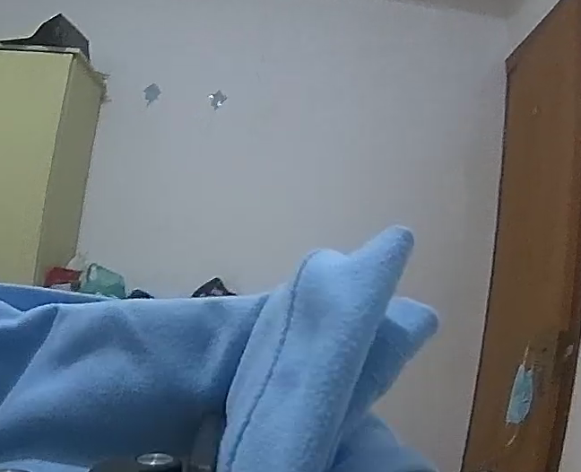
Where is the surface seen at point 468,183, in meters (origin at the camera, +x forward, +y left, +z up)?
(2.601, -0.708, 0.214)

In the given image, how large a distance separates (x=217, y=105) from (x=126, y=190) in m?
0.501

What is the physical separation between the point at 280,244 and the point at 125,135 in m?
0.778

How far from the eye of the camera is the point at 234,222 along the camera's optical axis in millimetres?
2602

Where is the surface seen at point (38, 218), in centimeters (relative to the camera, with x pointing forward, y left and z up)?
(222.3, 87.6, 7.0)

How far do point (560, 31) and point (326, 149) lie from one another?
3.383 ft

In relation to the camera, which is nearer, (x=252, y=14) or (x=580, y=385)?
(x=580, y=385)

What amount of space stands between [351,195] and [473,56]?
79.5 cm

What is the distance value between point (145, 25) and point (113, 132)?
490 mm

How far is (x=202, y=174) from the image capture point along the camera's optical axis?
263.4 cm

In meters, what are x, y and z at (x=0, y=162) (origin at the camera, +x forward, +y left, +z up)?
(2.256, 1.041, 0.278)

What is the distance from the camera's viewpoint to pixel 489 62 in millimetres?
2661

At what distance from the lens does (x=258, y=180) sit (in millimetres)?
2625

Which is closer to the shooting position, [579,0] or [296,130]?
[579,0]

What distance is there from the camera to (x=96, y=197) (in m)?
2.622

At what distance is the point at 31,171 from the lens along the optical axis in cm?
224.9

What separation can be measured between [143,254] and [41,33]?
960 mm

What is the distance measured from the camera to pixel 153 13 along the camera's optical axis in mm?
2728

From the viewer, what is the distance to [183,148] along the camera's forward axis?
2651 mm

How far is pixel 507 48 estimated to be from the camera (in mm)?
2668
